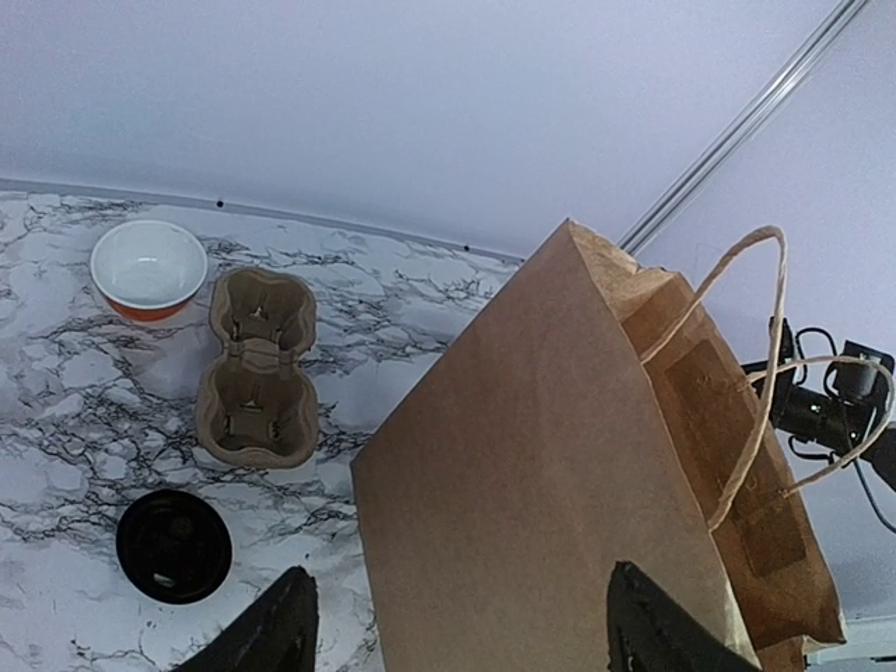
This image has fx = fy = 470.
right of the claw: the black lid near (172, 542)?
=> No
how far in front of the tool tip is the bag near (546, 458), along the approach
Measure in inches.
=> Approximately 4 inches
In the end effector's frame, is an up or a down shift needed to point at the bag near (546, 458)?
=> Down
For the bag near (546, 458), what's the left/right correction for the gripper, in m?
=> 0.04 metres right
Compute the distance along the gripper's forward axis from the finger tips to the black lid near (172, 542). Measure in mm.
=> Approximately 144 millimetres
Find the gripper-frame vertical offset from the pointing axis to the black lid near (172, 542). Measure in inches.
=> 7 inches down
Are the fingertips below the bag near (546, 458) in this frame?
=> Yes
